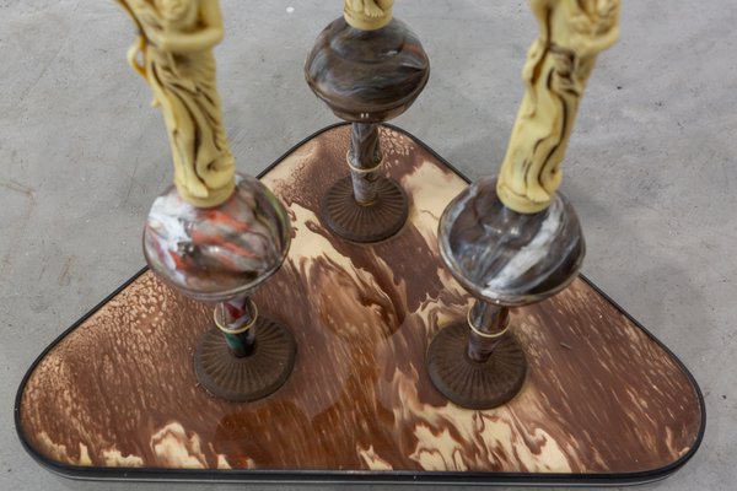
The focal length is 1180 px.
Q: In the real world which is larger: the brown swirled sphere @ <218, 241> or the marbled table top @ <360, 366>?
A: The marbled table top is the larger one.
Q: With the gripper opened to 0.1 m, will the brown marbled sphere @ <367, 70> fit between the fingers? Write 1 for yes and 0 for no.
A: 0
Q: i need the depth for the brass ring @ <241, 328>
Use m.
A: The brass ring @ <241, 328> sits about 1.52 m away.
